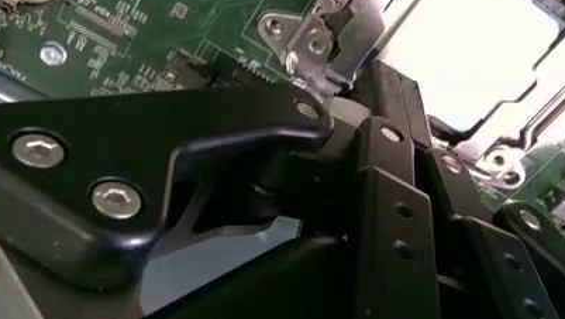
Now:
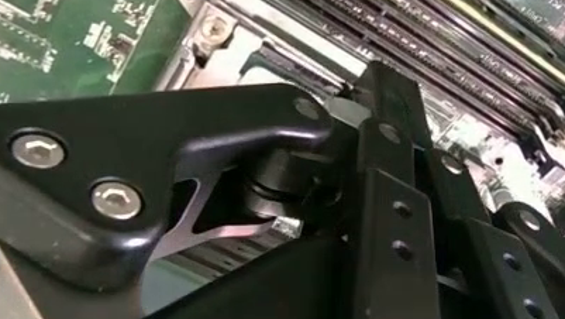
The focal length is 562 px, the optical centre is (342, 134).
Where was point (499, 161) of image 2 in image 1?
out of view
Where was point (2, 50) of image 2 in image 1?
out of view
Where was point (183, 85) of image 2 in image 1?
out of view
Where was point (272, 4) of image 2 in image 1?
out of view
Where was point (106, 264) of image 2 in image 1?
on the gripper
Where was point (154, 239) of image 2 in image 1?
on the gripper
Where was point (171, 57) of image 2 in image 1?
out of view
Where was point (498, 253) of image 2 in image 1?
on the gripper
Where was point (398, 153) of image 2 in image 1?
on the gripper
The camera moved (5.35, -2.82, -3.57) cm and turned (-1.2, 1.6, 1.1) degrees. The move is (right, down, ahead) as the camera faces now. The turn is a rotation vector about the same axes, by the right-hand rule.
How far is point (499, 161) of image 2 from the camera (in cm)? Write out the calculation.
Same point in image 1: out of view, so can't triangulate
Depth by eye ≈ 21.1 cm
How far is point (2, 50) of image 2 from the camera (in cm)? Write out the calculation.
Same point in image 1: out of view, so can't triangulate
Depth by eye ≈ 18.6 cm
